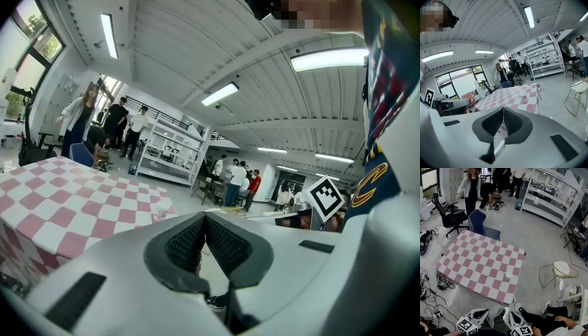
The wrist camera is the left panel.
how much farther point [262, 136] is than point [152, 179] (meters): 0.8
depth at point [206, 79] (meters): 2.0
measured depth of point [243, 136] (meters): 4.6
point [284, 139] → point [131, 185] length (meters): 4.4
point [131, 185] observed depth (meters): 0.6
